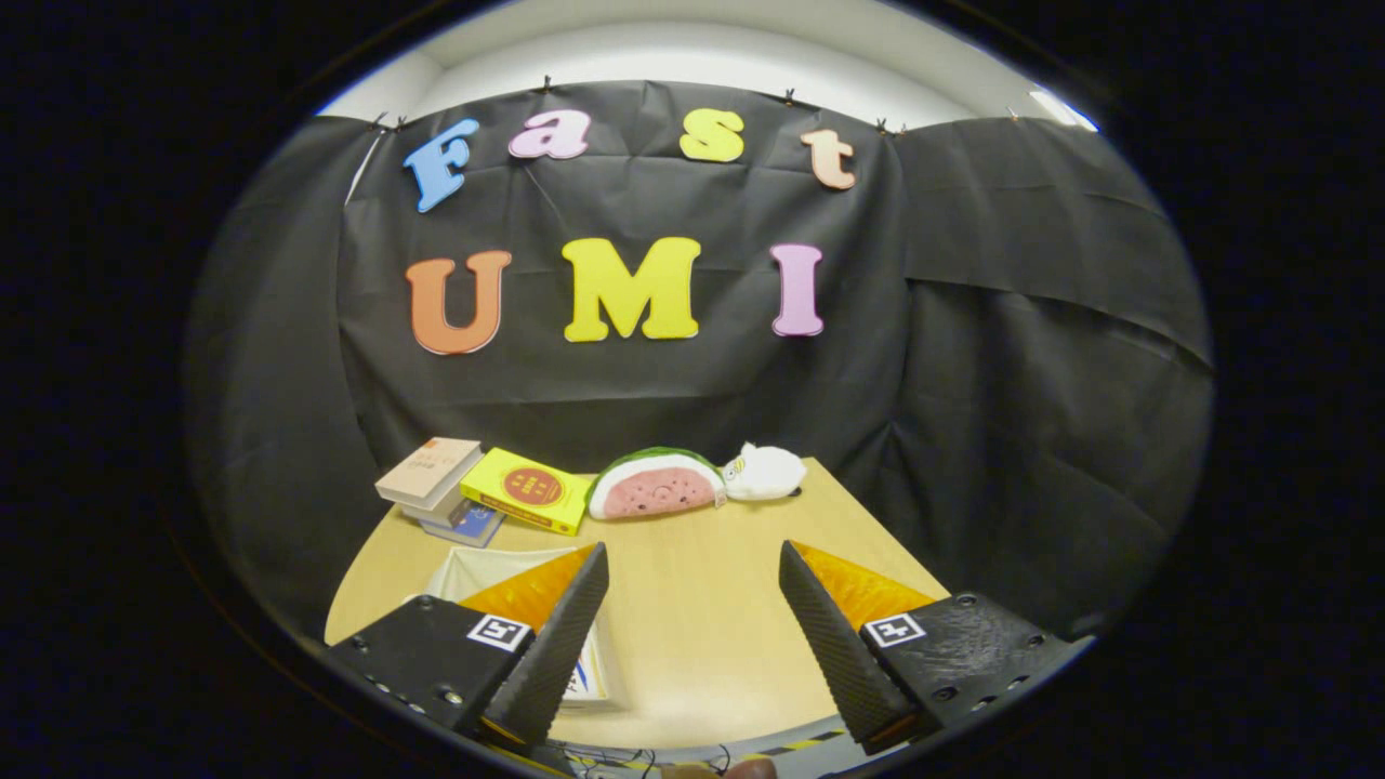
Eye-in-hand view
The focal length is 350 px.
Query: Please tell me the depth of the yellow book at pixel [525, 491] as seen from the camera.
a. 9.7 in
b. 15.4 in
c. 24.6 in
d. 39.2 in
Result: c
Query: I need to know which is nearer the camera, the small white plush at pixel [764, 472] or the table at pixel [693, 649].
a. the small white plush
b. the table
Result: b
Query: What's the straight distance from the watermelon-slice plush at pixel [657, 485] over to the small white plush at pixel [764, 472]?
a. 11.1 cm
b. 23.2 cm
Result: b
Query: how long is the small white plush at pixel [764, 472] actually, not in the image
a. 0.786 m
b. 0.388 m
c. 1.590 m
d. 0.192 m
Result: d
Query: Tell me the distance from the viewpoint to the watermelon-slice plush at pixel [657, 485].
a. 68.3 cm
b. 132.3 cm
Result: a
